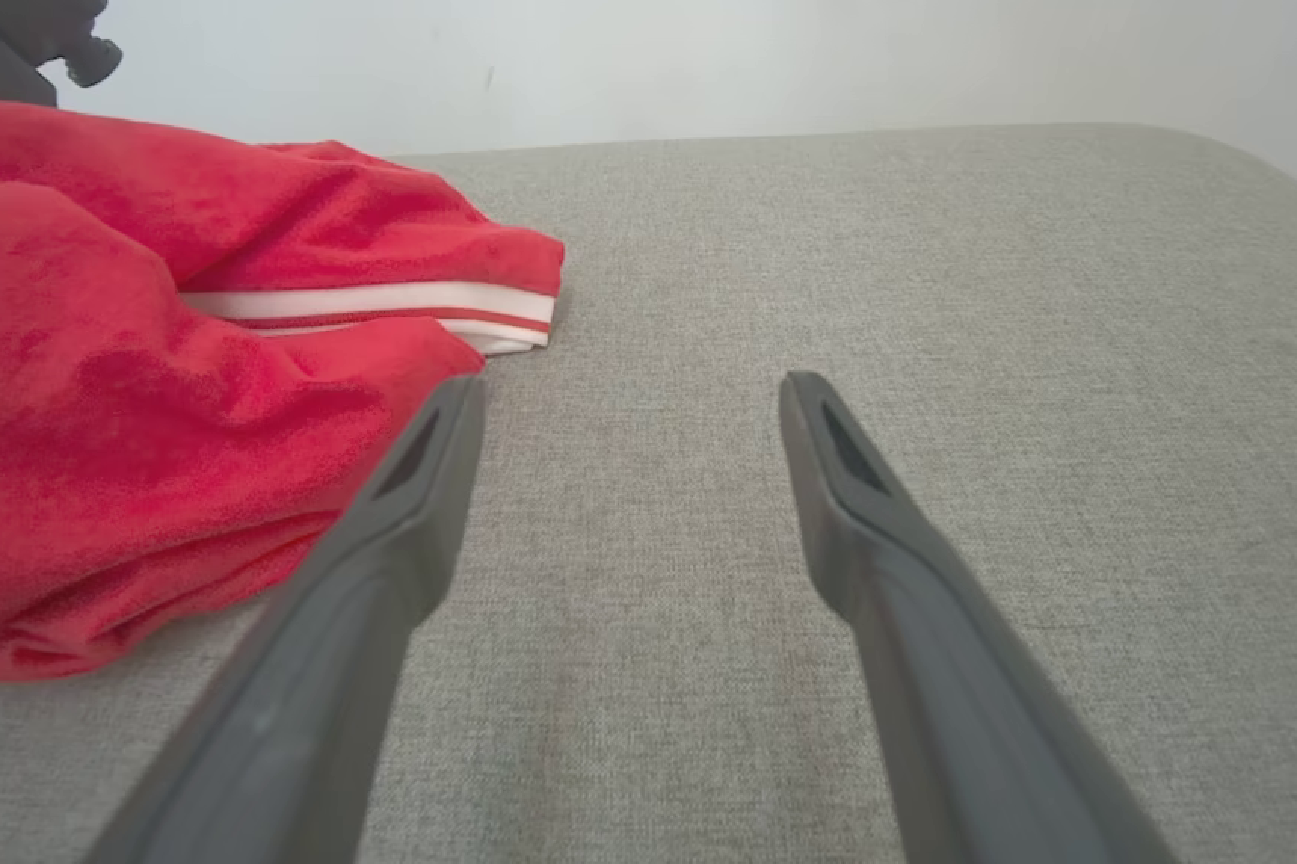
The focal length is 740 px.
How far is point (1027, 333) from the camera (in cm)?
25.8
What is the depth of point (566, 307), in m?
0.275
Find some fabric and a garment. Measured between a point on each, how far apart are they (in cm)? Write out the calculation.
Fabric: at (1256, 465), depth ≈ 21.0 cm
Garment: at (130, 325), depth ≈ 15.2 cm
Difference in the image plane ≈ 28.6 cm
Depth difference = 21.0 − 15.2 = 5.8 cm
Distance = √(difference in the image plane² + depth difference²) = √(28.6² + 5.8²) = 29.2 cm
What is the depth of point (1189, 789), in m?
0.149
